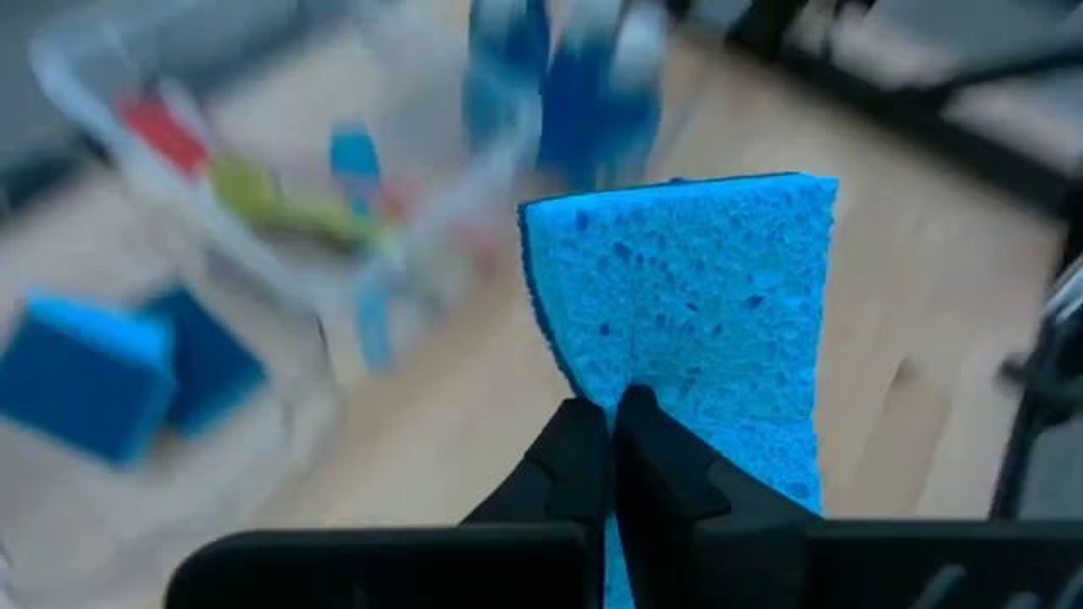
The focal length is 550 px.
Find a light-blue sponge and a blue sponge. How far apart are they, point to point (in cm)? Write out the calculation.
Light-blue sponge: pixel (674, 268), depth ≈ 9.7 cm
Blue sponge: pixel (88, 386), depth ≈ 32.7 cm
Offset across the image ≈ 30.3 cm
Depth offset = 32.7 - 9.7 = 23.0 cm
Distance = √(offset across the image² + depth offset²) = √(30.3² + 23.0²) = 38.0 cm
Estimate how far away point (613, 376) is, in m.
0.097
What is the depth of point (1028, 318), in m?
0.473
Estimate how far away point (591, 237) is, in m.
0.094
